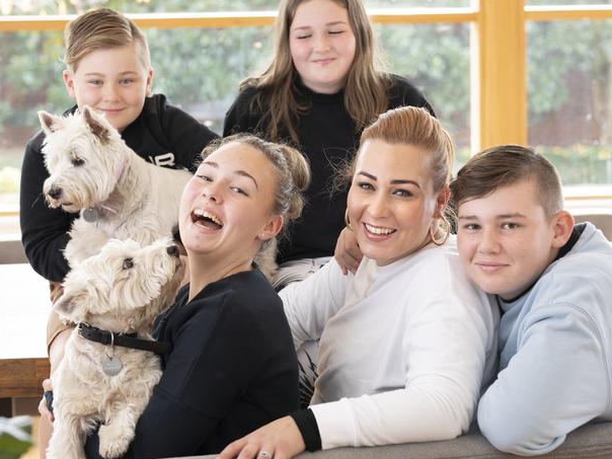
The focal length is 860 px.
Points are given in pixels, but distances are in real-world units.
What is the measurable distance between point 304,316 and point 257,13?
3.37 meters

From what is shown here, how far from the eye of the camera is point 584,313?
58.1 inches

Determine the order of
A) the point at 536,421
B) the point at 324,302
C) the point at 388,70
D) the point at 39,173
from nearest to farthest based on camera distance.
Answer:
the point at 536,421 < the point at 324,302 < the point at 39,173 < the point at 388,70

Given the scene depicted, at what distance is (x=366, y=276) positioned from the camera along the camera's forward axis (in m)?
1.93

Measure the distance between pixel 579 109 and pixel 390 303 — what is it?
4.19 metres

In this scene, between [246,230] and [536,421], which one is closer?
[536,421]

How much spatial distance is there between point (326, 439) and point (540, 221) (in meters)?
0.59

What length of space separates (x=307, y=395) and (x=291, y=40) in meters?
1.26

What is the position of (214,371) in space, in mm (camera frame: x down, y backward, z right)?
(258, -1566, -167)

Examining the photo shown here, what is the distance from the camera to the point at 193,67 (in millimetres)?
5231

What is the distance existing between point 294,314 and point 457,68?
3.59 m

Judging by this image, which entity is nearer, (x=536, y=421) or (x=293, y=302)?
(x=536, y=421)

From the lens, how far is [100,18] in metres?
2.53

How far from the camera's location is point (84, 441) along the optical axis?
70.3 inches

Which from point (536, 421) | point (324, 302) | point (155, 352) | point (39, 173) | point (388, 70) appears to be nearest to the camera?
point (536, 421)

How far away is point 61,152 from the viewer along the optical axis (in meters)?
2.45

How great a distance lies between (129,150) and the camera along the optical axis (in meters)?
2.48

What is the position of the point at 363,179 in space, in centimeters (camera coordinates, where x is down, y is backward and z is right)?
(-11, -188, 12)

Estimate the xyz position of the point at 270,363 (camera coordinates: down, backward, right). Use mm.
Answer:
(255, -1639, -68)

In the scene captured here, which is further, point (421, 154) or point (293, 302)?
point (293, 302)

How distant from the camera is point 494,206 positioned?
1.67 m

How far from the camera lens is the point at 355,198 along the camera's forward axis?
1.90m

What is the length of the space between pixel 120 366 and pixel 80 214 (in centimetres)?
96
